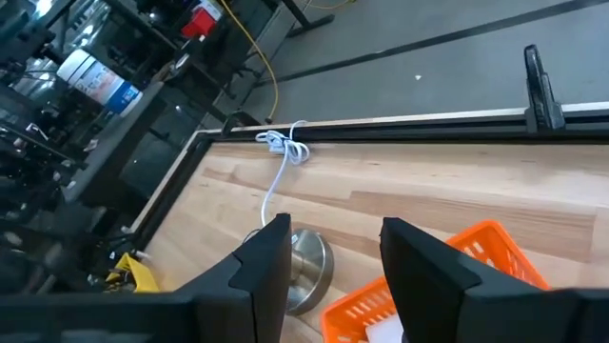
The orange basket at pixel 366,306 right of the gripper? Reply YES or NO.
YES.
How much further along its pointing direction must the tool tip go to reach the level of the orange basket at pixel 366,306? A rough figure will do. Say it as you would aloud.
One hundred one millimetres.
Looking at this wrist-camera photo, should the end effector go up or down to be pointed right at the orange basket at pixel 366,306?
Down.
